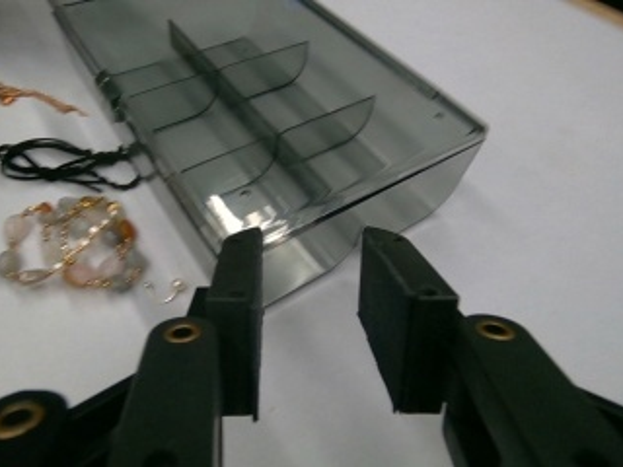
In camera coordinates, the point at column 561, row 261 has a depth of 205 mm.
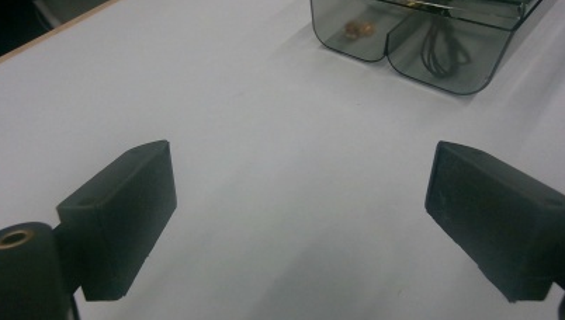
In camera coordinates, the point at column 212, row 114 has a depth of 203 mm.
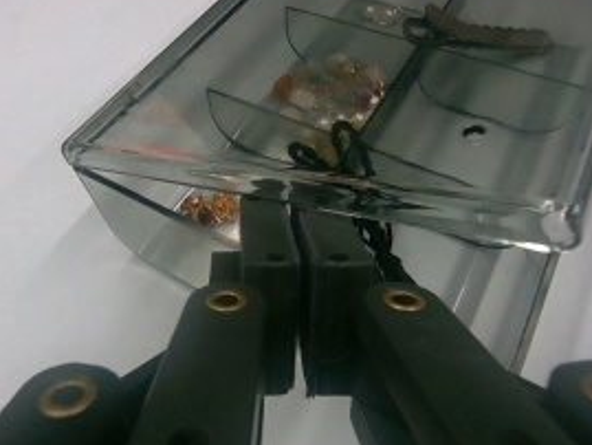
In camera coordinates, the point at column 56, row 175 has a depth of 189 mm.
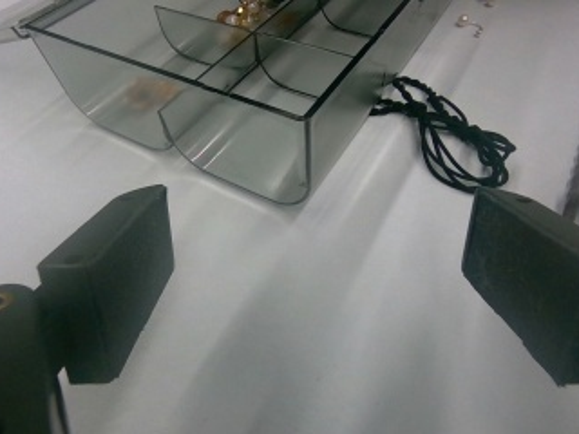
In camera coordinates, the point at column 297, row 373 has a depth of 108 mm.
